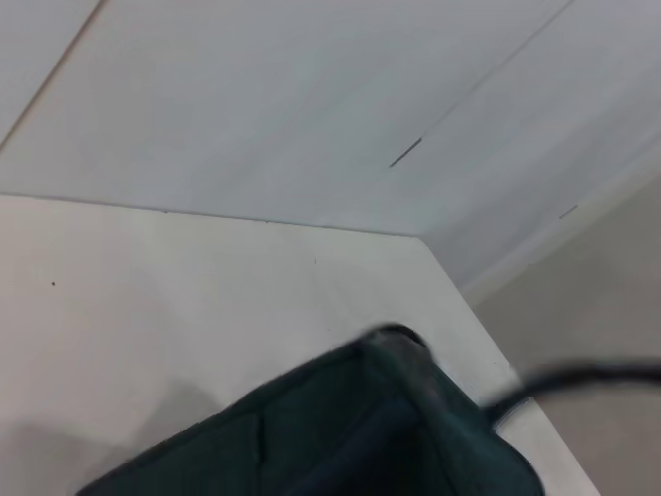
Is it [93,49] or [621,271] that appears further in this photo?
[621,271]

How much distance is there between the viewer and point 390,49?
471mm

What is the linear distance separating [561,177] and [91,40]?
0.817 meters

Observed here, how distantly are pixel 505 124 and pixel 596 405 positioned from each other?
3.198 ft

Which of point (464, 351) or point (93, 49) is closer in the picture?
point (93, 49)

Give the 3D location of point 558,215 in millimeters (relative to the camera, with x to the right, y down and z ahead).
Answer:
(445, -68, 1206)

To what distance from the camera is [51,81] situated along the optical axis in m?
0.345

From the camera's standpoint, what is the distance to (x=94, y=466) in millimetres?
329

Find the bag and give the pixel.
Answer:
(341, 434)

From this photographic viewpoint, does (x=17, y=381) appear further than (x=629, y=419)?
No

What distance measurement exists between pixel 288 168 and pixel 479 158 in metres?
0.299

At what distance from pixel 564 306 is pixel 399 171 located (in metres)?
0.952

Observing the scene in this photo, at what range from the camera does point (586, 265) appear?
4.737ft

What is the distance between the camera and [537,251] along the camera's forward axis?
1402 millimetres

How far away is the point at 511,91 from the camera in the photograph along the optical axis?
0.632 m

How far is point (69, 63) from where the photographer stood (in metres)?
0.341

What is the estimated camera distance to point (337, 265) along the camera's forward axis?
68.0 cm

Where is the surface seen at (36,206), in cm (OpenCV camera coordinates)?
(-18.8, -2.9, 41.5)
